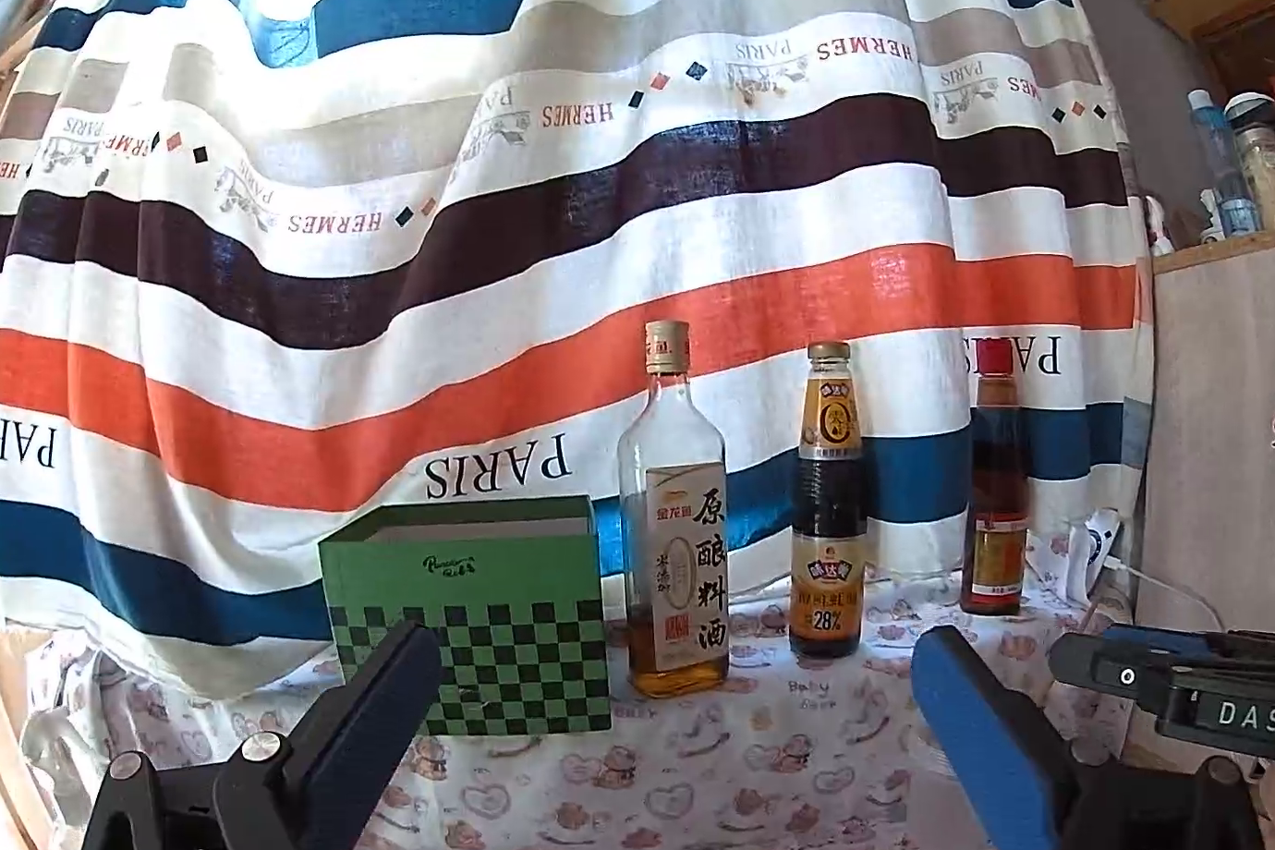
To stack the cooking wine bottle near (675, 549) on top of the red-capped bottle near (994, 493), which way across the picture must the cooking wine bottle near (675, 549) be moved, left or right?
right
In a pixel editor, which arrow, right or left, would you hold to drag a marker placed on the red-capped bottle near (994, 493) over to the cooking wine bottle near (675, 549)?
left
